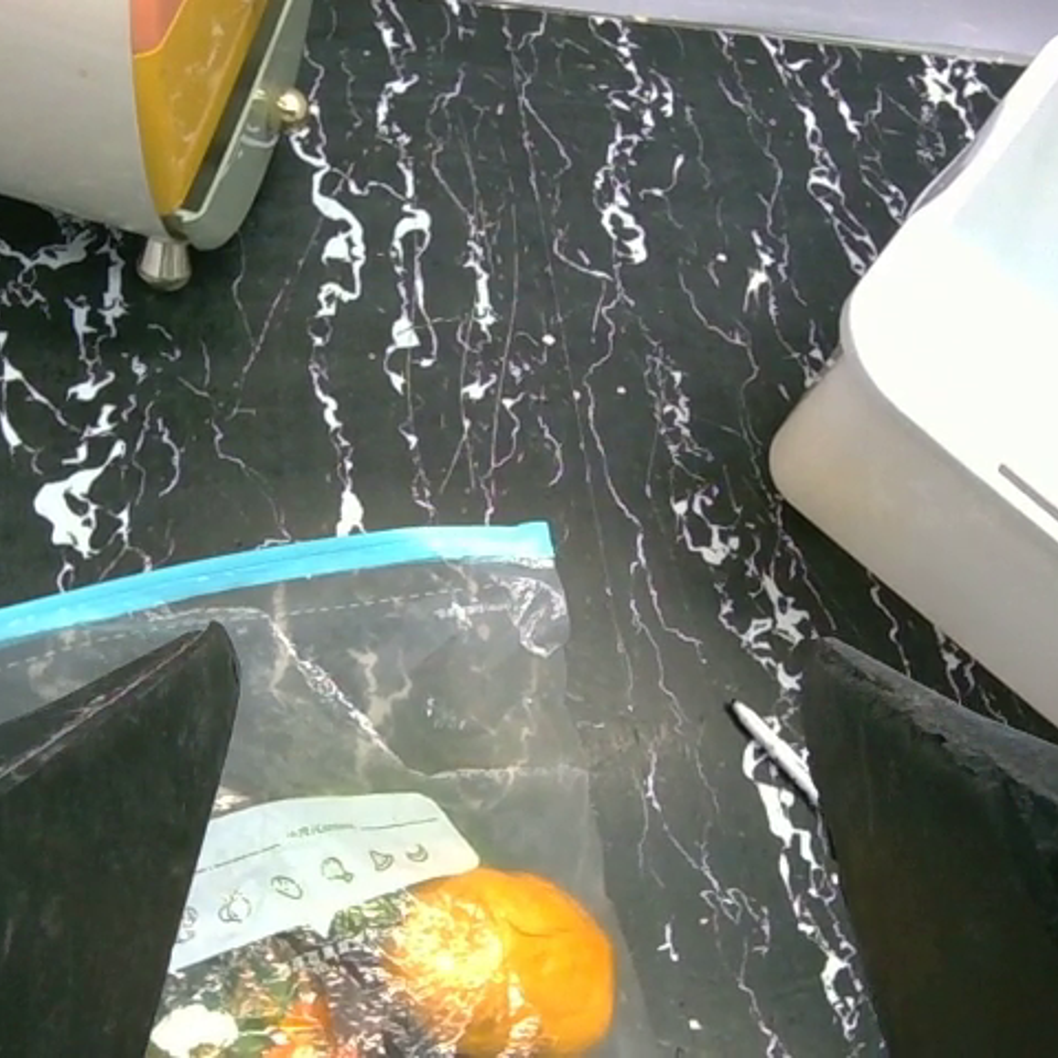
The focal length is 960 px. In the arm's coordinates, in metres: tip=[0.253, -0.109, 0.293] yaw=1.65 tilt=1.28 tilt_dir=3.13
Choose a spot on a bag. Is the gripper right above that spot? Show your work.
Bag: pixel (395, 926)
Spot straight below the gripper: (366, 806)
Gap right in the image ≈ 0.011 m
Gap up in the image ≈ -0.038 m
Image right, in the arm's axes = (cos(yaw), sin(yaw)) = (cos(1.65), sin(1.65)) = (-0.079, 0.997)
Image up, in the arm's axes = (-sin(yaw), cos(yaw)) = (-0.997, -0.079)
Move = gap right × image right + gap up × image up = 0.011 × (-0.079, 0.997) + (-0.038) × (-0.997, -0.079) = (0.037, 0.014) m
Target = tip + move = (0.253, -0.109) + (0.037, 0.014) = (0.290, -0.095) m
Distance to move = √(0.037² + 0.014²) = 0.040 m
Lined up (within 0.02 m)? 0.040 ≥ 0.02, so no
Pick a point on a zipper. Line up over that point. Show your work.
Zipper: pixel (331, 556)
Spot straight below the gripper: (366, 806)
Gap right in the image ≈ -0.018 m
Gap up in the image ≈ 0.090 m
Image right, in the arm's axes = (cos(yaw), sin(yaw)) = (cos(1.65), sin(1.65)) = (-0.079, 0.997)
Image up, in the arm's axes = (-sin(yaw), cos(yaw)) = (-0.997, -0.079)
Move = gap right × image right + gap up × image up = -0.018 × (-0.079, 0.997) + 0.090 × (-0.997, -0.079) = (-0.088, -0.025) m
Target = tip + move = (0.253, -0.109) + (-0.088, -0.025) = (0.165, -0.134) m
Distance to move = √((-0.088)² + (-0.025)²) = 0.091 m
Lined up already (within 0.02 m)? 0.091 ≥ 0.02, so no
